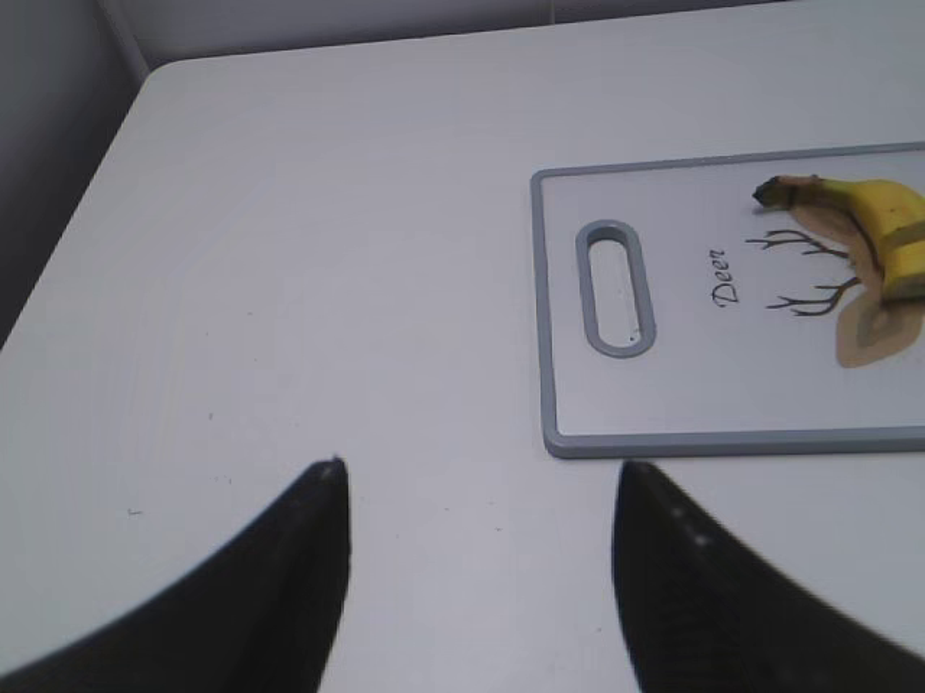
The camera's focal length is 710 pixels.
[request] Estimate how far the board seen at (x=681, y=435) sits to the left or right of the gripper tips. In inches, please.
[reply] right 4.2
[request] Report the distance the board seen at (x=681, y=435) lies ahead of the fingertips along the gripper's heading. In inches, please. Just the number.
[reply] 8.6
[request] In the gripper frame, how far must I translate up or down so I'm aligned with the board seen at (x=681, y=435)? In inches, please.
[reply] down 4.2
